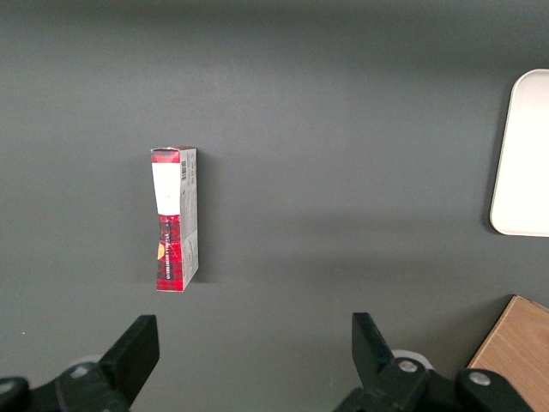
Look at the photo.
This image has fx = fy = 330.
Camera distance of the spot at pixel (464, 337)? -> 603 millimeters
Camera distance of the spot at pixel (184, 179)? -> 468 millimeters
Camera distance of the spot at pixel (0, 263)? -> 492 millimeters
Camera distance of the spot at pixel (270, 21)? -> 494 millimeters
